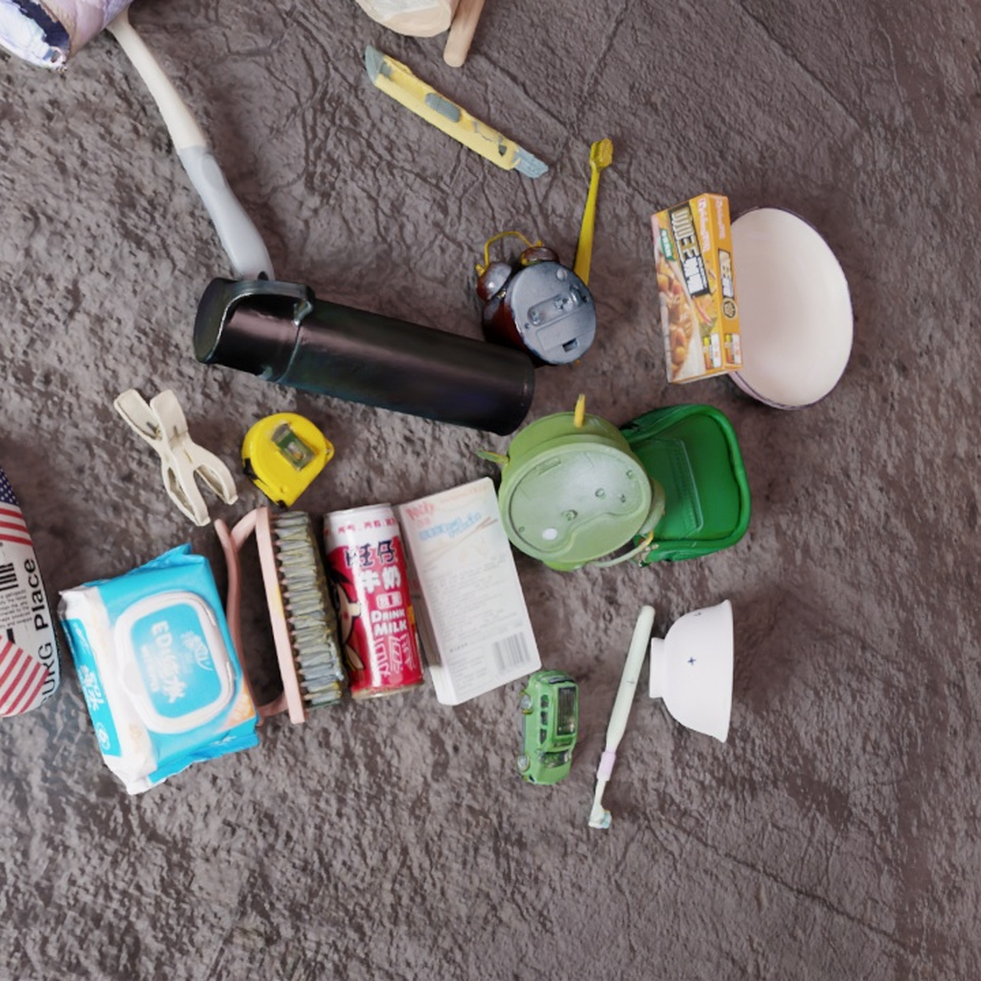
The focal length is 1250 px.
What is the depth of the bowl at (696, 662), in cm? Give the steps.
Endpoints: (726, 600), (721, 741)
Real size ≈ 11.9 cm
Size in the image = √((726 − 721)² + (741 − 600)²) = 141 px
Depth = focal length × real size / size in the image = 1250 × 11.9 / 141 = 105.5 cm
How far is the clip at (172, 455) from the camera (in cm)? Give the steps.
Endpoints: (118, 394), (209, 521)
Real size ≈ 10.3 cm
Size in the image = √((209 − 118)² + (521 − 394)²) = 156 px
Depth = focal length × real size / size in the image = 1250 × 10.3 / 156 = 82.5 cm
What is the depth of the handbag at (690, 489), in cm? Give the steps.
Endpoints: (675, 405), (698, 557)
Real size ≈ 13.1 cm
Size in the image = √((698 − 675)² + (557 − 405)²) = 154 px
Depth = focal length × real size / size in the image = 1250 × 13.1 / 154 = 106.3 cm
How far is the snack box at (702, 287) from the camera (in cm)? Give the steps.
Endpoints: (688, 200), (705, 379)
Real size ≈ 15.7 cm
Size in the image = √((705 − 688)² + (379 − 200)²) = 180 px
Depth = focal length × real size / size in the image = 1250 × 15.7 / 180 = 109.0 cm
